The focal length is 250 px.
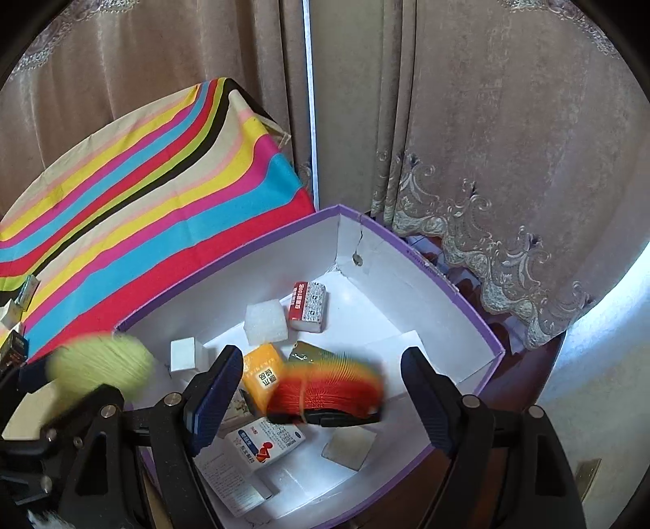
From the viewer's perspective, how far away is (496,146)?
519mm

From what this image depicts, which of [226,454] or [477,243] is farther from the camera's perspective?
[477,243]

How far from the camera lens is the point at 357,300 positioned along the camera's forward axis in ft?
1.105

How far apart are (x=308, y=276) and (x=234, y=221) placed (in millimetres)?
123

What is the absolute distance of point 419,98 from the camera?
0.602 meters

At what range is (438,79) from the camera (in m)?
0.516

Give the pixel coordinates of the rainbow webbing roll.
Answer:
(329,386)

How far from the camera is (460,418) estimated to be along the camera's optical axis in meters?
0.063

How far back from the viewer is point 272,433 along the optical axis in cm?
19.3

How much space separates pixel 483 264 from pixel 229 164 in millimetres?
864

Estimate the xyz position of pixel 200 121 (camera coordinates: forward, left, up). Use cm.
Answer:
(41.5, 25.8, 34.2)

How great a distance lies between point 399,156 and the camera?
32.27 inches

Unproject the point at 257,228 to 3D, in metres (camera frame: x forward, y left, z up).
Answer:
(0.280, 0.073, 0.061)

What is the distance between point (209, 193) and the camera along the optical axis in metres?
0.339

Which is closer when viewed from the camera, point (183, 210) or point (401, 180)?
point (183, 210)

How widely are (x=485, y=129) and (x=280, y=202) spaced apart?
67.7 cm

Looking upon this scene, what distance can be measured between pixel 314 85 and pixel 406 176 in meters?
0.463

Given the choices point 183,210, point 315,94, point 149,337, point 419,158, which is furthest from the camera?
point 419,158
